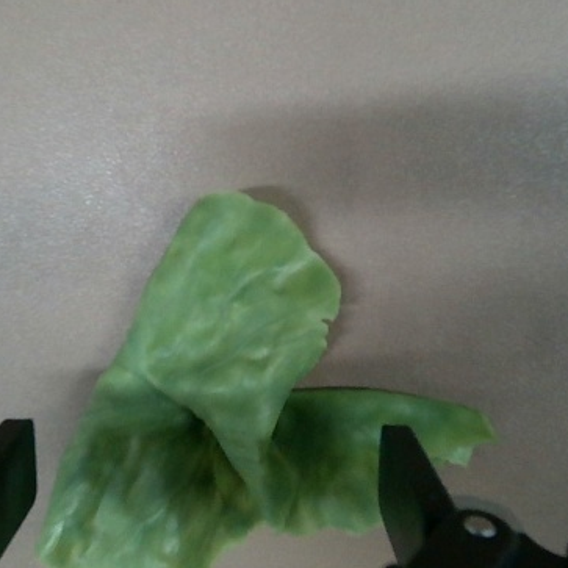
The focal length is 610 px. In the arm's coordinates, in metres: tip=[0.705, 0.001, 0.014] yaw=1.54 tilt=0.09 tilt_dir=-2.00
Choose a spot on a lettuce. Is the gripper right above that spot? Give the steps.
Lettuce: at (226, 374)
Going straight down, the gripper lands at: (210, 446)
Error right in the picture ≈ 0.005 m
Error up in the picture ≈ 0.022 m
Picture right, in the arm's axes = (cos(yaw), sin(yaw)) = (cos(1.54), sin(1.54)) = (0.031, 1.000)
Picture up, in the arm's axes = (-sin(yaw), cos(yaw)) = (-1.000, 0.031)
Move = error right · picture right + error up · picture up = 0.005 · (0.031, 1.000) + 0.022 · (-1.000, 0.031) = (-0.022, 0.006) m
Goal = tip + move = (0.705, 0.001) + (-0.022, 0.006) = (0.683, 0.007) m
Length of the move = √((-0.022)² + 0.006²) = 0.023 m
Lined up (within 0.02 m)? 0.023 ≥ 0.02, so no
